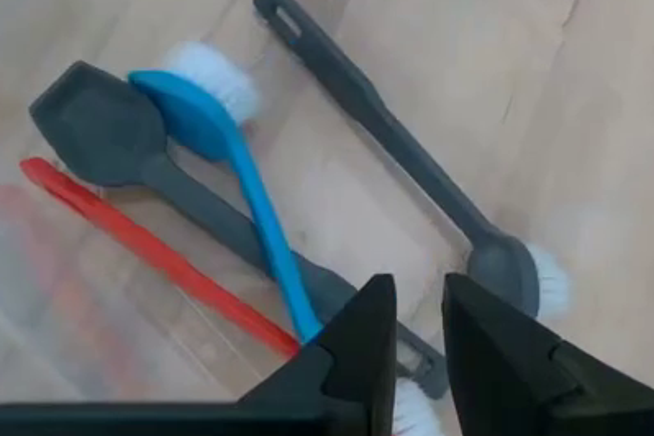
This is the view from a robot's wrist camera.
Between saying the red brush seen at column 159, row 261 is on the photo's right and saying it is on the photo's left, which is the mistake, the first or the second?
the first
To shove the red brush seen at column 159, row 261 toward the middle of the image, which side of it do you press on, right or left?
left
